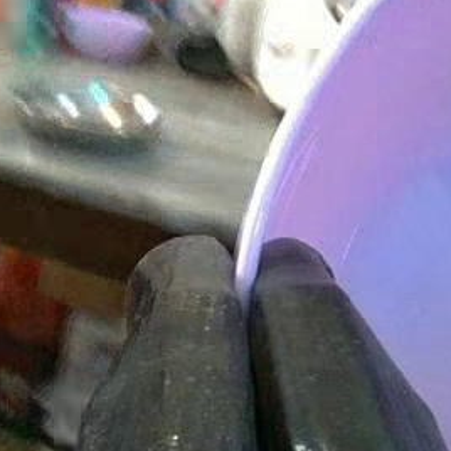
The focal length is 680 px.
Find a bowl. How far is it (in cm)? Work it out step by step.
Pixel: (103, 34)
Opposite edges: (61, 27), (149, 41)
Span in pixels = √((149 − 61)² + (41 − 27)²) = 89 px
Actual span ≈ 13.1 cm
Depth = focal length × actual span ÷ span in pixels = 680 × 13.1 ÷ 89 = 100.1 cm
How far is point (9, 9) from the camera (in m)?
0.880
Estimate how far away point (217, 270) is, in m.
0.082
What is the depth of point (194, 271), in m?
0.081
